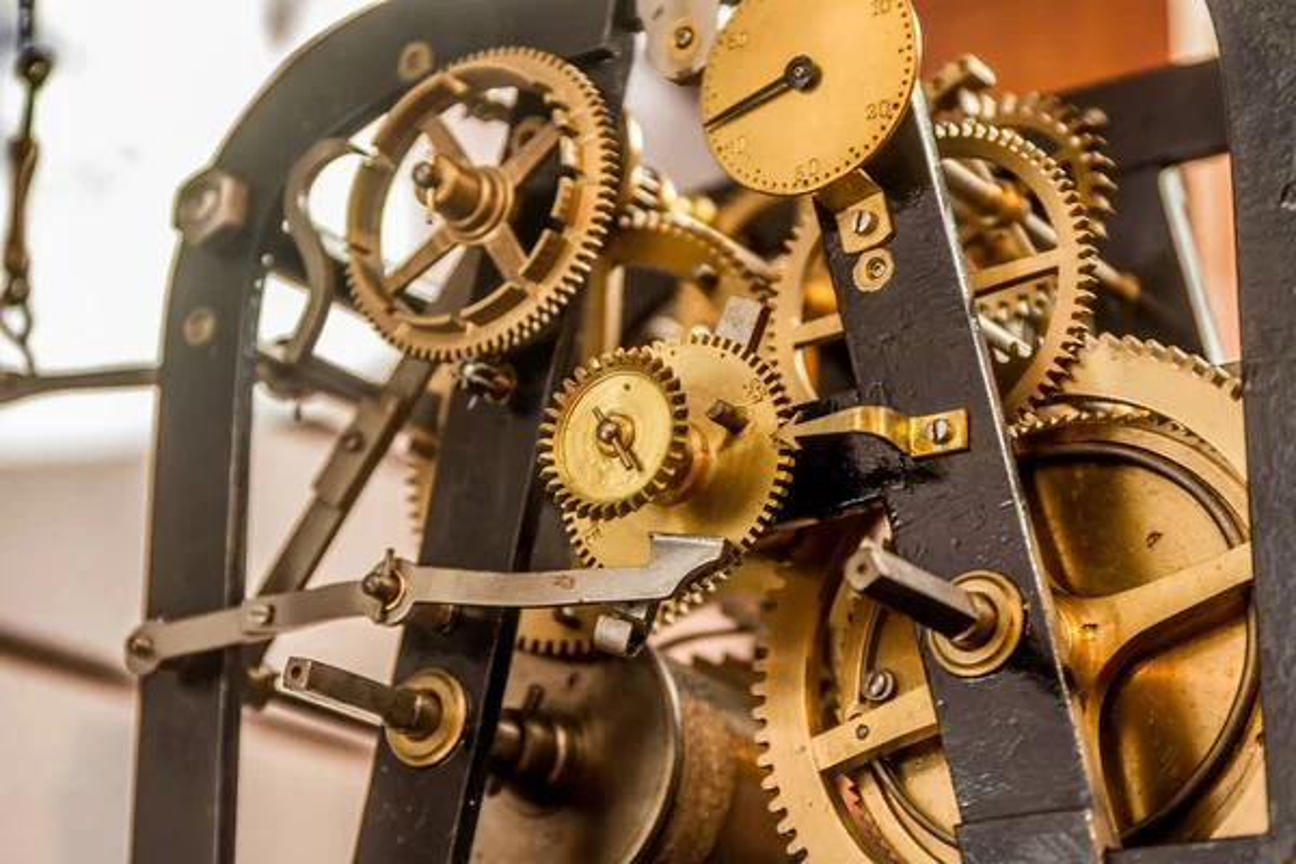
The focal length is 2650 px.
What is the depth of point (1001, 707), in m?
1.209
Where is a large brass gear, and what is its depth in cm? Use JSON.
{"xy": [1076, 573], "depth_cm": 128.0}
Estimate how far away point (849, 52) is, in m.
1.299
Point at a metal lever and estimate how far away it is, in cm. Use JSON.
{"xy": [420, 595], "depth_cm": 136.8}
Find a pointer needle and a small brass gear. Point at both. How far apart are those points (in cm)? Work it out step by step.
Pointer needle: at (780, 85), depth ≈ 132.1 cm
Small brass gear: at (1001, 284), depth ≈ 133.5 cm
Offset across the image ≈ 14.9 cm
Depth offset = 133.5 - 132.1 = 1.4 cm
Total distance = √(offset across the image² + depth offset²) = √(14.9² + 1.4²) = 15.0 cm
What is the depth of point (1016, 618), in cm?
121.2
